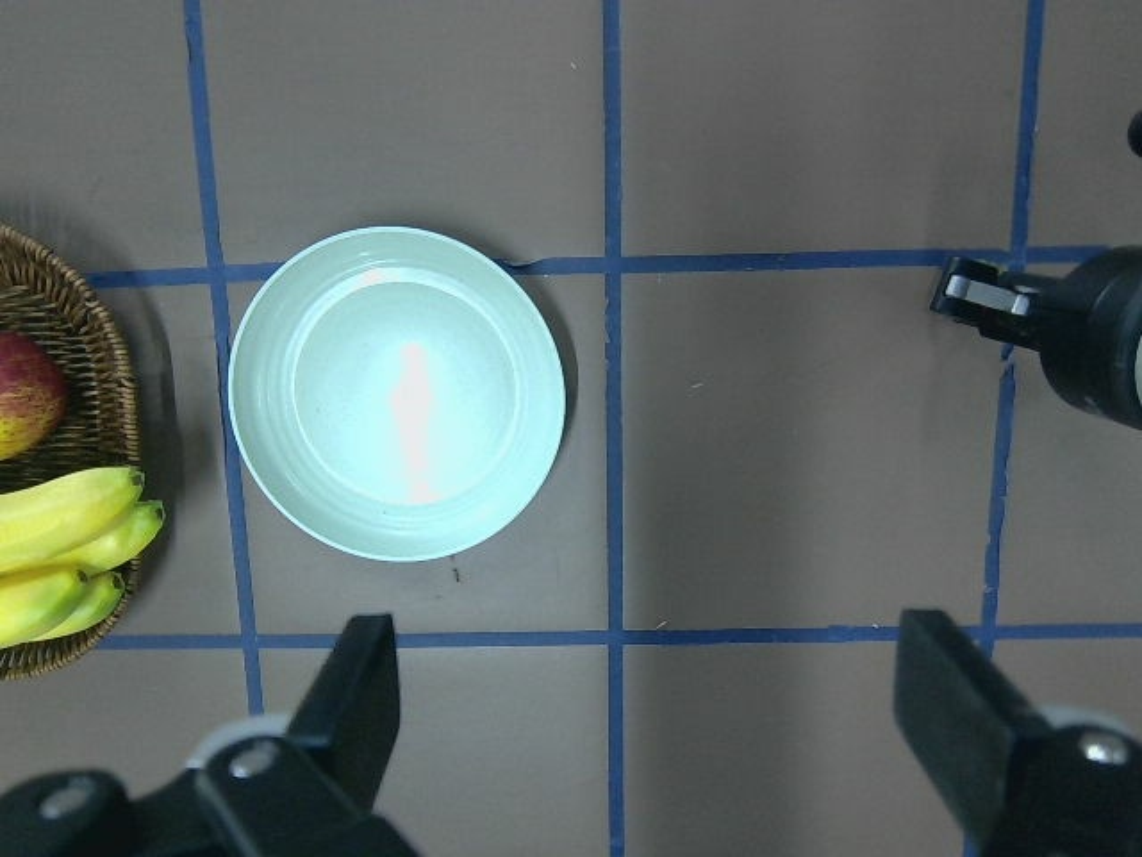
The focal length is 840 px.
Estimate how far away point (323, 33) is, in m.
0.474
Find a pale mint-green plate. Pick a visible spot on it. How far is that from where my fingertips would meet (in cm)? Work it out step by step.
Where the fingertips would meet: at (645, 628), depth ≈ 15.9 cm
Pale mint-green plate: at (398, 393), depth ≈ 50.5 cm
Forward = object depth − fingertip depth = 50.5 − 15.9 = 34.6 cm
Right of the fingertips ≈ -12.4 cm
Down from the fingertips ≈ -5.8 cm
Distance = √(forward² + right² + down²) = √(34.6² + (-12.4)² + (-5.8)²) = 37.2 cm
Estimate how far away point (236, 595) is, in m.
0.536
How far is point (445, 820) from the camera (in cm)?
56.3
